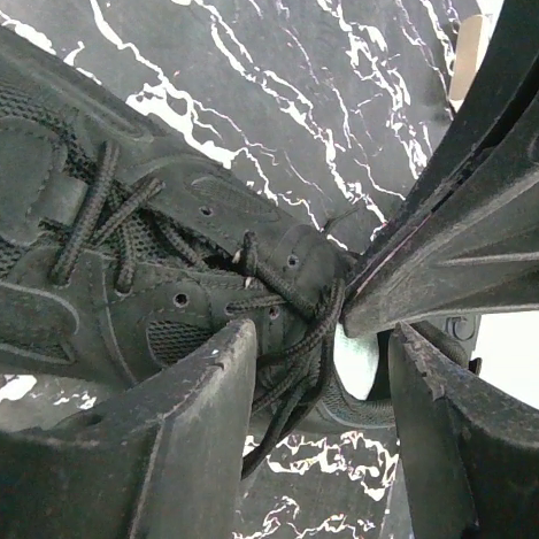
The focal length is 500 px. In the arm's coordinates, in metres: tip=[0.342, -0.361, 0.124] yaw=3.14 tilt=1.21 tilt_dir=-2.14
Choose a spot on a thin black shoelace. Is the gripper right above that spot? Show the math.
Thin black shoelace: at (294, 394)
Going straight down, the gripper lands at: (289, 325)
Offset right in the image: about 0.007 m
Offset up in the image: about -0.024 m
Image right, in the arm's axes = (cos(yaw), sin(yaw)) = (cos(3.14), sin(3.14)) = (-1.000, 0.002)
Image up, in the arm's axes = (-sin(yaw), cos(yaw)) = (-0.002, -1.000)
Move = offset right * image right + offset up * image up = 0.007 * (-1.000, 0.002) + (-0.024) * (-0.002, -1.000) = (-0.007, 0.024) m
Goal = tip + move = (0.342, -0.361) + (-0.007, 0.024) = (0.335, -0.337) m
Distance to move = sqrt((-0.007)^2 + 0.024^2) = 0.025 m
Lined up (within 0.02 m)? 0.025 >= 0.02, so no
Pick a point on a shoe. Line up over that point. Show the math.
Shoe: at (63, 246)
Going straight down, the gripper lands at: (289, 325)
Offset right in the image: about -0.059 m
Offset up in the image: about 0.022 m
Image right, in the arm's axes = (cos(yaw), sin(yaw)) = (cos(3.14), sin(3.14)) = (-1.000, 0.002)
Image up, in the arm's axes = (-sin(yaw), cos(yaw)) = (-0.002, -1.000)
Move = offset right * image right + offset up * image up = -0.059 * (-1.000, 0.002) + 0.022 * (-0.002, -1.000) = (0.059, -0.022) m
Goal = tip + move = (0.342, -0.361) + (0.059, -0.022) = (0.401, -0.383) m
Distance to move = sqrt(0.059^2 + (-0.022)^2) = 0.063 m
Already lined up (within 0.02 m)? 0.063 >= 0.02, so no
